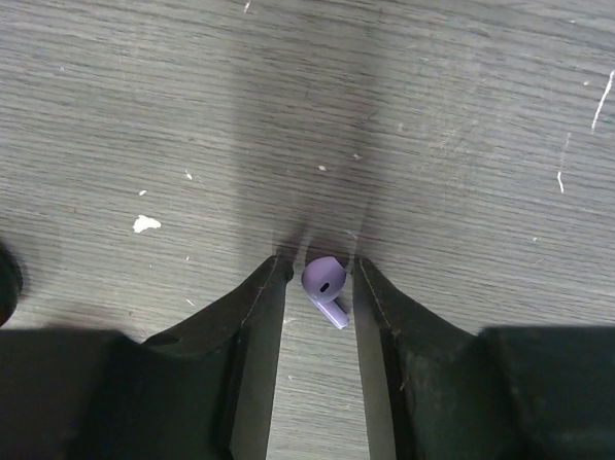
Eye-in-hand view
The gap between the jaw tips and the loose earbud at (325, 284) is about 0.7 cm.
